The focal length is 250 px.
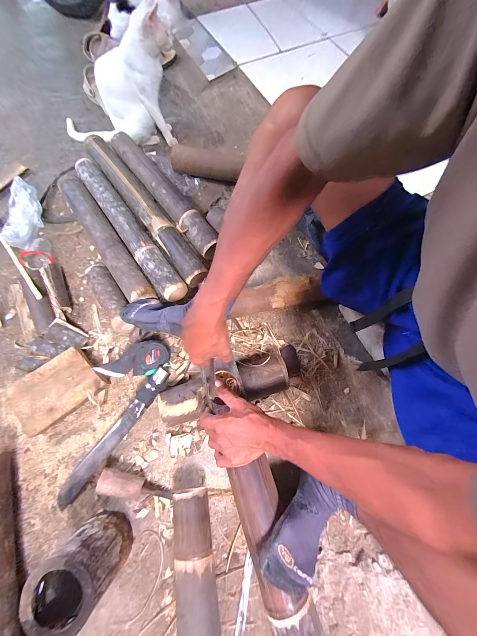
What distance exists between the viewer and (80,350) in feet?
1.841

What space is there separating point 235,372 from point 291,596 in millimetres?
348

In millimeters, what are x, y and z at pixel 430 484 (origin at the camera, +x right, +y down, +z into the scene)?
(187, 163, 247)

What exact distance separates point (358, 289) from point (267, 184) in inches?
10.85

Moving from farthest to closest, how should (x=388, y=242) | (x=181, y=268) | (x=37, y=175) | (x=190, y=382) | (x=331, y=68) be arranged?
(x=331, y=68)
(x=37, y=175)
(x=181, y=268)
(x=190, y=382)
(x=388, y=242)

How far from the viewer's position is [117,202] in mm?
694

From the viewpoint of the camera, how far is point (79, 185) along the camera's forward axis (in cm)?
72.4

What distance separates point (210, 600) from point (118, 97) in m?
1.203

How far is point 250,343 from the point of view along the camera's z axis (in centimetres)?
61.8

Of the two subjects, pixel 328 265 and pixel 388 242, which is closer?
pixel 388 242

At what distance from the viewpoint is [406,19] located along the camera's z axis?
6.46 inches

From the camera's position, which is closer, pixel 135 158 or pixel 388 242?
pixel 388 242

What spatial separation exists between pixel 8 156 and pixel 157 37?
62.8 cm

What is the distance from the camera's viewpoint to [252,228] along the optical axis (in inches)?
12.22

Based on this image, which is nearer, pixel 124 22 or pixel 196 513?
pixel 196 513

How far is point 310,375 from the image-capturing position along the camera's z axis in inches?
23.51

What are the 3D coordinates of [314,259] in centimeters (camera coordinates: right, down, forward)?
(21.1, -16.4, 70.5)

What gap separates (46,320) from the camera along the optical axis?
607 mm

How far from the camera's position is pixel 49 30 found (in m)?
1.021

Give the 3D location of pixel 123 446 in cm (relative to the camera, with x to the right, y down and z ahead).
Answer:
(-24.5, 27.3, 53.6)

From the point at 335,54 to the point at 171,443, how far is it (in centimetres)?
146.1

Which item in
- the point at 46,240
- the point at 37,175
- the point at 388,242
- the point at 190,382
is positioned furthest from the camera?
the point at 37,175

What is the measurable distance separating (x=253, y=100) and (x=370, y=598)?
4.446 ft
